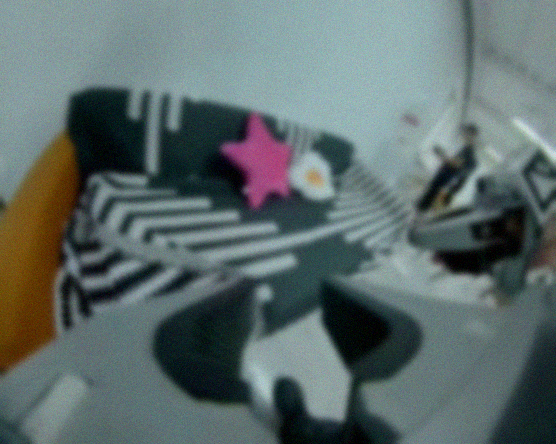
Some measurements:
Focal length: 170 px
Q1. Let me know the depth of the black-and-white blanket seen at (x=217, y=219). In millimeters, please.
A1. roughly 540mm

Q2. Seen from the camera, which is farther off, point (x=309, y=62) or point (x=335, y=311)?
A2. point (x=309, y=62)

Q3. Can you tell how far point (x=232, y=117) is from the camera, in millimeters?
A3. roughly 585mm

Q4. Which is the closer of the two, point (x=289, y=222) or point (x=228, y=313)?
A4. point (x=228, y=313)

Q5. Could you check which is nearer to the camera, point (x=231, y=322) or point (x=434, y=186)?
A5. point (x=231, y=322)

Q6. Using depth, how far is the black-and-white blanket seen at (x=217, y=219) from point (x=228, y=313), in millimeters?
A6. roughly 479mm

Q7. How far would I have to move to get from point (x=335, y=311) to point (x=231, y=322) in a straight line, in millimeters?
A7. roughly 62mm

